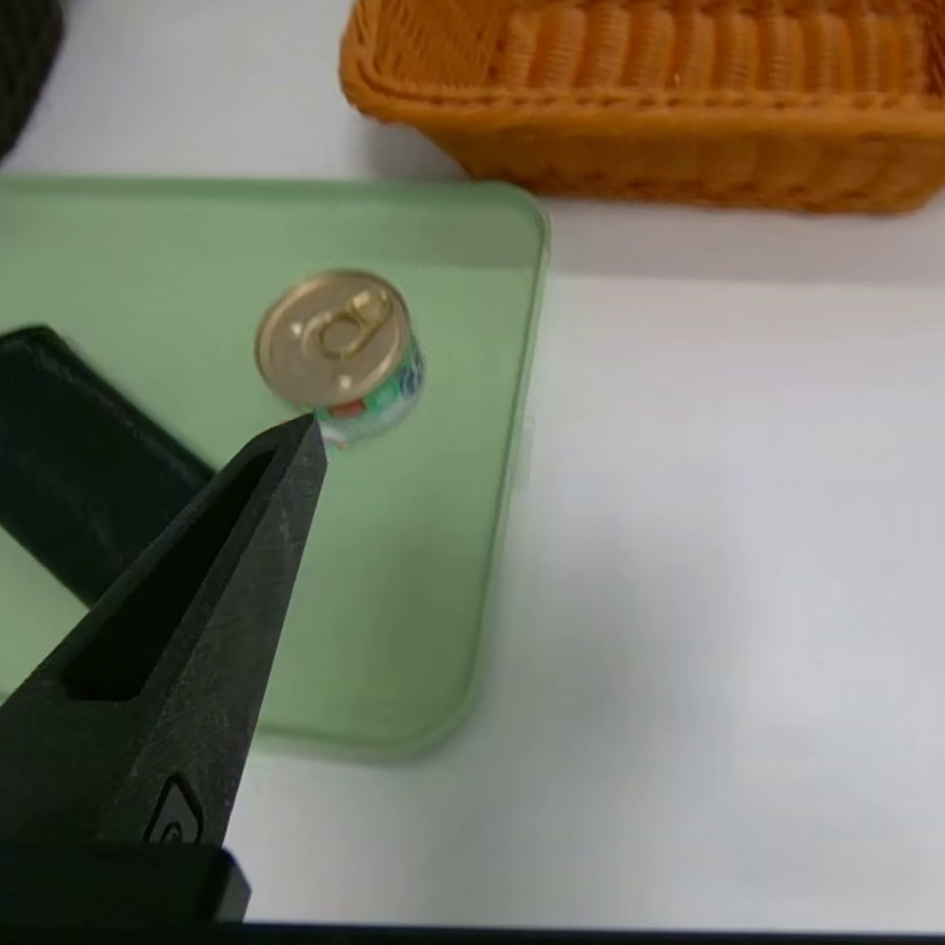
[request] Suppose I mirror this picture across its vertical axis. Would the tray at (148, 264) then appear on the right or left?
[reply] right
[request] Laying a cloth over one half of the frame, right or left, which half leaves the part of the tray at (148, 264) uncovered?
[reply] right
